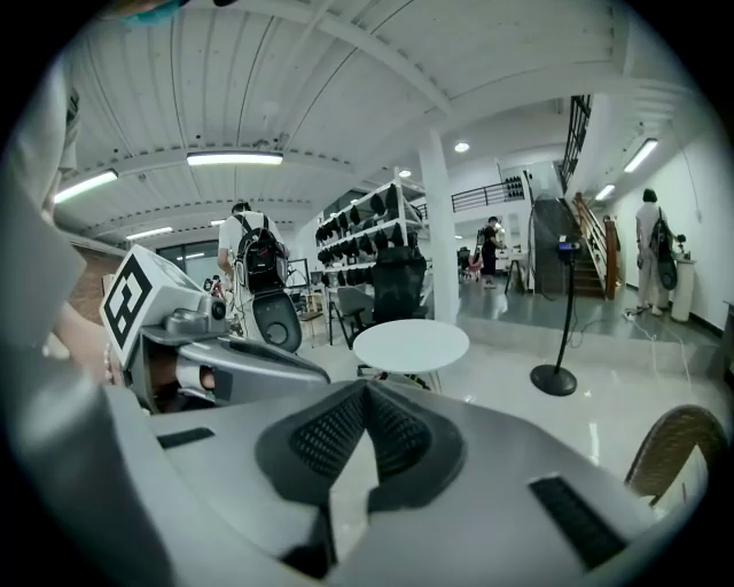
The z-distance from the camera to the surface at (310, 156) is seven feet.
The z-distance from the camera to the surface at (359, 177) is nine feet.
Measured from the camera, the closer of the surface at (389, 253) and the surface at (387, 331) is the surface at (387, 331).
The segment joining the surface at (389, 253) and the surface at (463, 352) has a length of four feet.
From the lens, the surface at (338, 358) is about six feet away.
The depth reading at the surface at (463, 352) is two feet.
